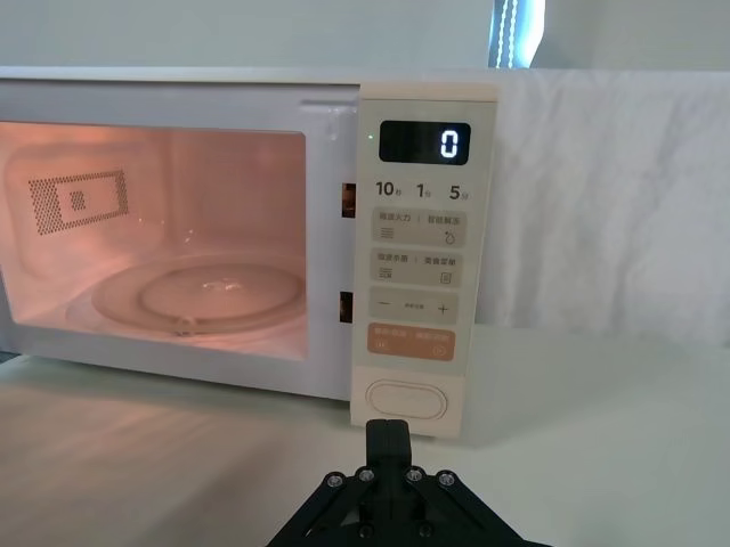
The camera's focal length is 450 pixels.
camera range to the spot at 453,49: 28.1 inches.
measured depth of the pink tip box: No pink tip box in this image.
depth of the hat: Hat not visible.
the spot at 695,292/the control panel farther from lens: The spot at 695,292.
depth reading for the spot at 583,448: 13.3 inches.
